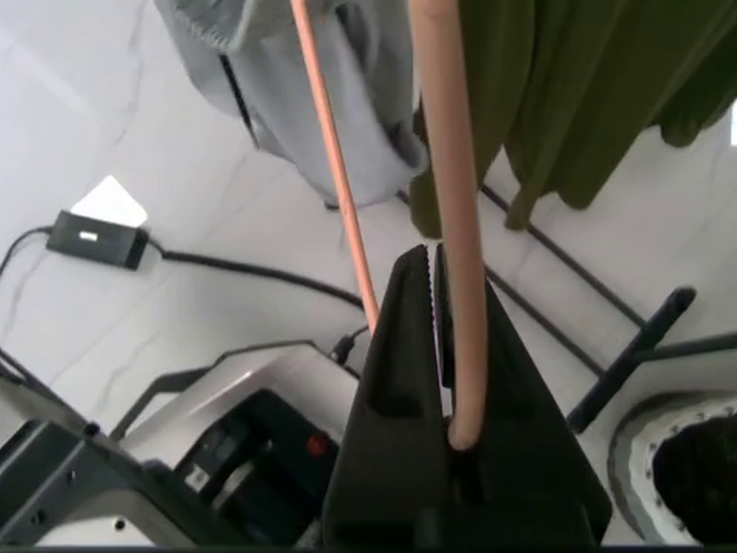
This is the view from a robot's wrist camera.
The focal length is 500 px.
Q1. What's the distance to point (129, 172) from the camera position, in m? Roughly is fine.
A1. I'd say 1.23 meters.

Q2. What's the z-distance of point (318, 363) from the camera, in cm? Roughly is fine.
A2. 86 centimeters.

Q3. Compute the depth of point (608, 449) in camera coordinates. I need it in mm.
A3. About 1013 millimeters.

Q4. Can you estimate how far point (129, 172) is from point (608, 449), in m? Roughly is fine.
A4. Around 1.26 meters.

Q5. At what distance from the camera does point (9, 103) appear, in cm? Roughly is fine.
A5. Its depth is about 129 centimeters.

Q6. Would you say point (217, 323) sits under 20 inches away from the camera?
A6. no

